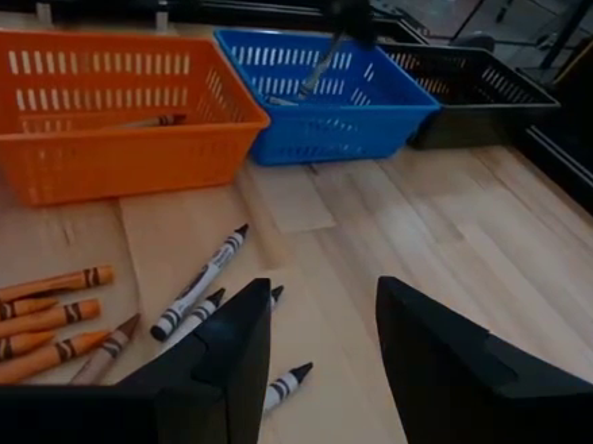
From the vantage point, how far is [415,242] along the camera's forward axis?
0.310 m

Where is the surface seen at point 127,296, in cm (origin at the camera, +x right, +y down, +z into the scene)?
(-8.6, 3.8, 22.0)

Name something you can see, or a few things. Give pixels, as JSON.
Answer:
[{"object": "crayon", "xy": [319, 68]}]

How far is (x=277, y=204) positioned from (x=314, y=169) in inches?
2.16

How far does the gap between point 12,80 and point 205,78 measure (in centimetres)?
12.8

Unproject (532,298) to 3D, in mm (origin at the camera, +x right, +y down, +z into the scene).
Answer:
(160, 52, 301)

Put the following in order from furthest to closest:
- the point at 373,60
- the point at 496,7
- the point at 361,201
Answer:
the point at 496,7 > the point at 373,60 > the point at 361,201

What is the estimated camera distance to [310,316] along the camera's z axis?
0.243m

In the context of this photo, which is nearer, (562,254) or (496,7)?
(562,254)

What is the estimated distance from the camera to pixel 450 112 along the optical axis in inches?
14.18

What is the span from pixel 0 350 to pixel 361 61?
355 mm

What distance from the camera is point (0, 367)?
0.178 meters

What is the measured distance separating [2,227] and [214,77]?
17.1 cm

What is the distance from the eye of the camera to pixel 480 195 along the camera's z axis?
14.82 inches

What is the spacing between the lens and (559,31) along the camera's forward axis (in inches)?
113.19

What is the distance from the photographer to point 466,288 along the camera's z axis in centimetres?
29.2

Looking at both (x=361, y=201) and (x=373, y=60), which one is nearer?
(x=361, y=201)

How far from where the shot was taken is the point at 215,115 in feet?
1.046
